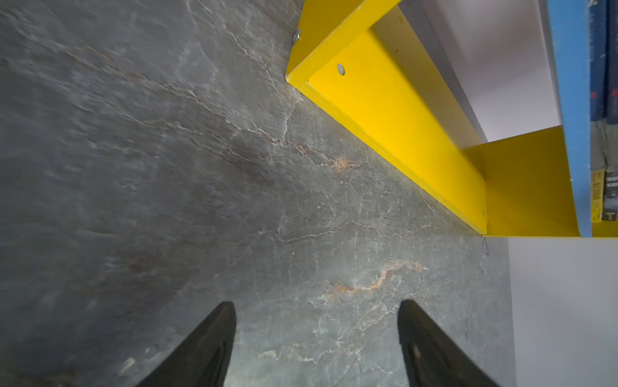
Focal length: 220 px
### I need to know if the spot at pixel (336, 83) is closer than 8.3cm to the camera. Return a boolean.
false

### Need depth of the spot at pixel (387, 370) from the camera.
20.4cm

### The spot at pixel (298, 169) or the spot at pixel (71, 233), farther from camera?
the spot at pixel (298, 169)

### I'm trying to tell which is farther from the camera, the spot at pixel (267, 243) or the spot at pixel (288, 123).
the spot at pixel (288, 123)

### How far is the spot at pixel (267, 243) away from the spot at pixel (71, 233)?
8.8cm

